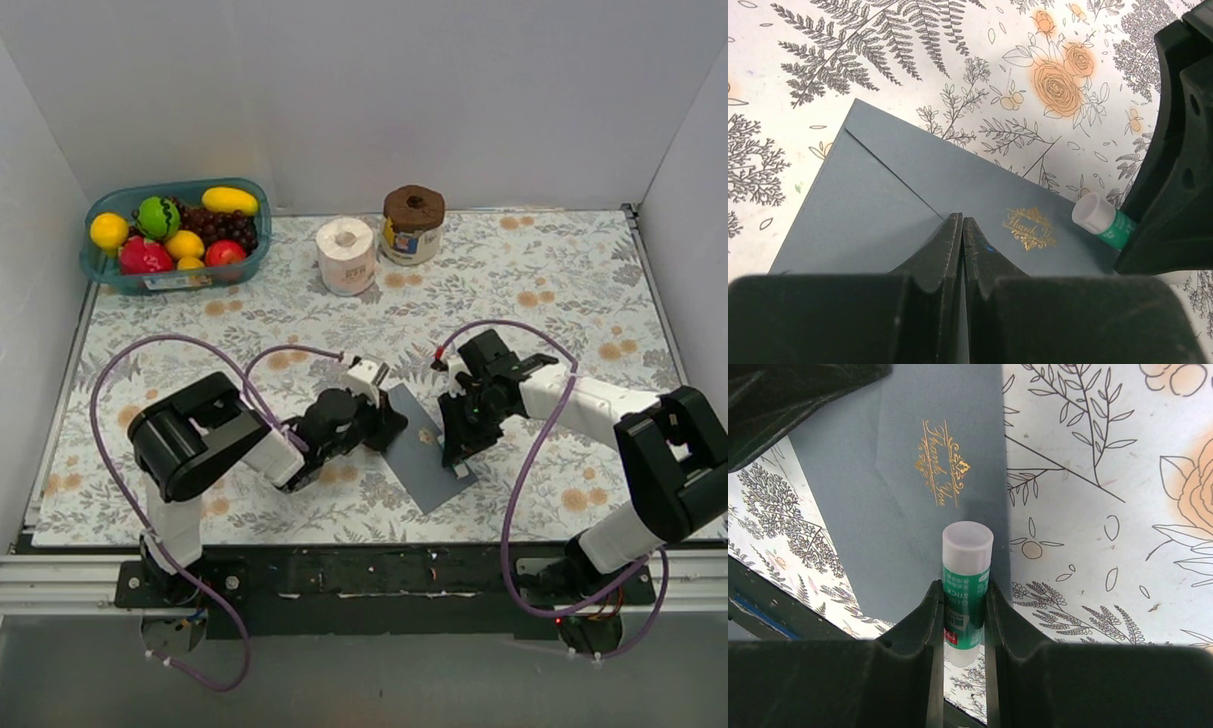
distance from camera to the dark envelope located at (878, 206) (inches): 5.5
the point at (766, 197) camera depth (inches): 4.8
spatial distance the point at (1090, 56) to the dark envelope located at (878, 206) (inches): 8.1
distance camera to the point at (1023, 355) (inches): 1.1
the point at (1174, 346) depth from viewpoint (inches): 1.1
